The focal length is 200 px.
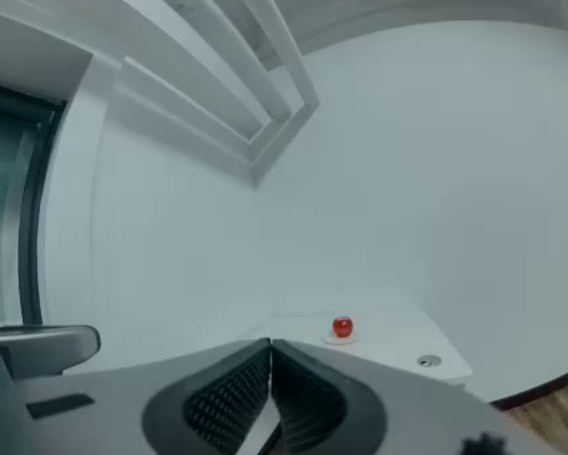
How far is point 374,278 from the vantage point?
3.098 feet

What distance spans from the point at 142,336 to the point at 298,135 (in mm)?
1247

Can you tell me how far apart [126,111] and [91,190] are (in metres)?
0.343

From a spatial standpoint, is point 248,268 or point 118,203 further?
point 248,268

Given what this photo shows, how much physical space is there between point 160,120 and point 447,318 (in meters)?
1.564

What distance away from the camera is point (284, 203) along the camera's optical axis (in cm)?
117.2

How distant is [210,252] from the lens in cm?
80.8

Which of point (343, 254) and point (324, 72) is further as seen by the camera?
point (324, 72)

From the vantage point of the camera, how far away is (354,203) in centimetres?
102.1

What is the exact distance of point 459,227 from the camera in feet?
2.652

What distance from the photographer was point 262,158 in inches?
49.88

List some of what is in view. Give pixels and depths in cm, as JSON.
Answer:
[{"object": "apple", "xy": [340, 328], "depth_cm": 69.3}]

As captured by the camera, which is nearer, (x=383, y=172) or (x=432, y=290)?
(x=432, y=290)

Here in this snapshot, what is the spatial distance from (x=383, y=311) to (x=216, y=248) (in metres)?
0.854

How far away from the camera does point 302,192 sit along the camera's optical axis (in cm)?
113.7

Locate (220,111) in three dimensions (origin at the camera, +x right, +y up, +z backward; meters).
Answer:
(-0.358, 0.677, -1.052)

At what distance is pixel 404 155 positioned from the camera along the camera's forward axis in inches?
37.08

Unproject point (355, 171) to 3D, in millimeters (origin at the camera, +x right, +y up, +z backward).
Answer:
(380, 299, -1033)
